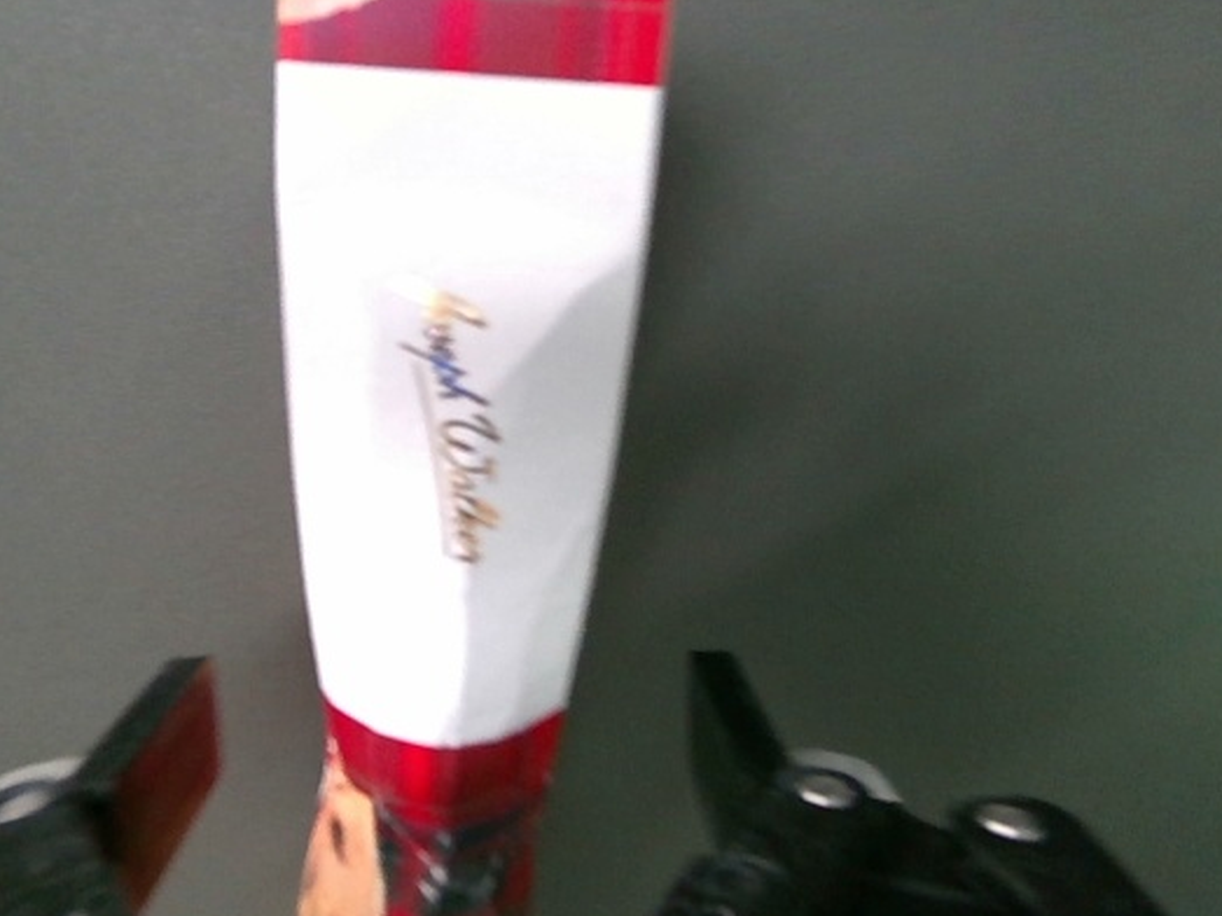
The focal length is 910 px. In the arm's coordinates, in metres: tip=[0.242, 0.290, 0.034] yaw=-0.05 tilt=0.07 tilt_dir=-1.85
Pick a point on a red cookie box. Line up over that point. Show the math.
Red cookie box: at (466, 386)
Going straight down, the gripper lands at: (444, 664)
Offset right in the picture ≈ 0.008 m
Offset up in the picture ≈ 0.063 m
Picture right, in the arm's axes = (cos(yaw), sin(yaw)) = (cos(-0.05), sin(-0.05)) = (0.999, -0.050)
Picture up, in the arm's axes = (-sin(yaw), cos(yaw)) = (0.050, 0.999)
Move = offset right × picture right + offset up × picture up = 0.008 × (0.999, -0.050) + 0.063 × (0.050, 0.999) = (0.011, 0.063) m
Target = tip + move = (0.242, 0.290) + (0.011, 0.063) = (0.253, 0.353) m
Length of the move = √(0.011² + 0.063²) = 0.064 m
Lined up before the move (within 0.02 m)? 0.064 ≥ 0.02, so no
